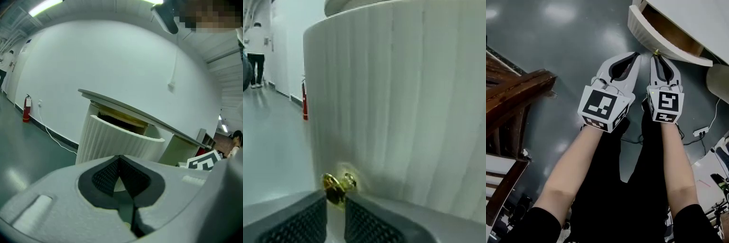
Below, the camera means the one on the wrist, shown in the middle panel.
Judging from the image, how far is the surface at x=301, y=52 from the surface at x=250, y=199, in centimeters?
Approximately 159.3 centimeters

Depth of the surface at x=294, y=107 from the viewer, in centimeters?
Approximately 216.1 centimeters

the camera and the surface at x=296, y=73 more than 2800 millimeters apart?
No

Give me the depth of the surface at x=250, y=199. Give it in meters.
Approximately 0.727 meters

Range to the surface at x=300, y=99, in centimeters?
Approximately 205.1 centimeters

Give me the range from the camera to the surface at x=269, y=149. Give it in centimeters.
Approximately 116.9 centimeters

